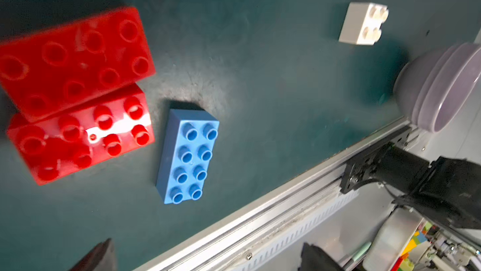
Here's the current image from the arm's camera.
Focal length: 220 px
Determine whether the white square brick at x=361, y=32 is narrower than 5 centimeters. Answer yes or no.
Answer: Yes
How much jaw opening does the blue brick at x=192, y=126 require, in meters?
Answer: 0.034 meters
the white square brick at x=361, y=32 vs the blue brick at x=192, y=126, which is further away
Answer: The white square brick
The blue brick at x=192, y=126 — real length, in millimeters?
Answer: 65 millimeters
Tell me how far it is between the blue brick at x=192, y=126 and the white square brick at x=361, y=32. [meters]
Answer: 0.182 meters
